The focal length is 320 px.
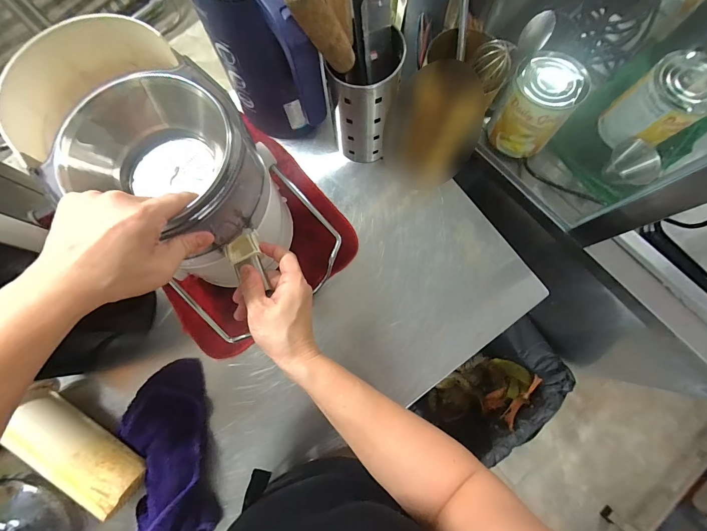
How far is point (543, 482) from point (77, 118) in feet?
5.289

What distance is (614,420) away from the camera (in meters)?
1.243

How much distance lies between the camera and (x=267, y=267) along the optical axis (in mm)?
346

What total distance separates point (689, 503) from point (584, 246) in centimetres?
128.1

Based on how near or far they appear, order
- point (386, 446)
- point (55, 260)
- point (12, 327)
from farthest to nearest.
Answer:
point (386, 446) > point (55, 260) > point (12, 327)

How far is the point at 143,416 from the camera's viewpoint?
1.447 feet

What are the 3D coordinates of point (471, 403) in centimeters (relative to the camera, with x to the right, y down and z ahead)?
(34.2, 39.8, 92.6)

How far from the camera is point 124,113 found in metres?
0.310

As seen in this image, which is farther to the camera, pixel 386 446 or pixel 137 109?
pixel 137 109

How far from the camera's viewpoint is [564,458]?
3.909 ft

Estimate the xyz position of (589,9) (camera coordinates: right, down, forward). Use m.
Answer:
(0.448, -0.486, 0.609)

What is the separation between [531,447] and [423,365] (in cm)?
106.1

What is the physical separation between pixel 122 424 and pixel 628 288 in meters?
0.784

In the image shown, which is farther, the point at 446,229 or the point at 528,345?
the point at 528,345

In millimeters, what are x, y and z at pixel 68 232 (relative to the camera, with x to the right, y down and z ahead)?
(-199, -23, 224)

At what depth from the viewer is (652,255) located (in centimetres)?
51.4

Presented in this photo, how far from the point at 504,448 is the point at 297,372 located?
73.0 centimetres

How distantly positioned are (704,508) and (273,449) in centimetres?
160.0

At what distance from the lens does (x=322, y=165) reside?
0.550 metres

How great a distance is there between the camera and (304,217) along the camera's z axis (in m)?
0.512

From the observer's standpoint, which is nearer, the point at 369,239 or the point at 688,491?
the point at 369,239

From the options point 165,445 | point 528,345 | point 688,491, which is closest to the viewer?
point 165,445

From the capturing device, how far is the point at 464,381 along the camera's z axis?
37.12 inches
